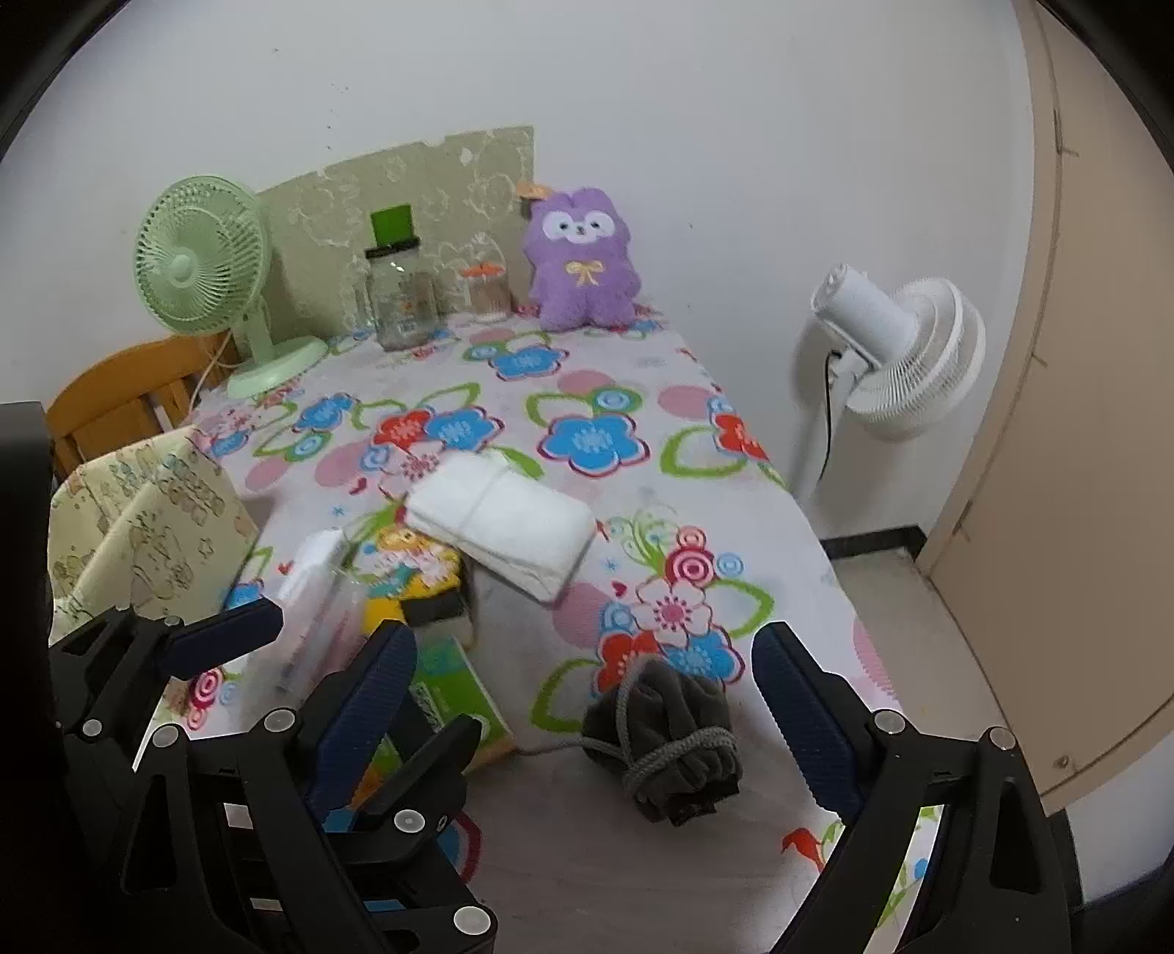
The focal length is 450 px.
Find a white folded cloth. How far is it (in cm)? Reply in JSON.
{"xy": [507, 522], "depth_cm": 21.8}
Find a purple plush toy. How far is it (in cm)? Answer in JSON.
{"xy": [584, 261], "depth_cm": 48.8}
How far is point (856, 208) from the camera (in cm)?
53.6
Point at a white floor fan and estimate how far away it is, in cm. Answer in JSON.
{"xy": [903, 346], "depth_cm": 50.0}
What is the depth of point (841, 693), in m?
0.076
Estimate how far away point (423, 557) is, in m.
0.220
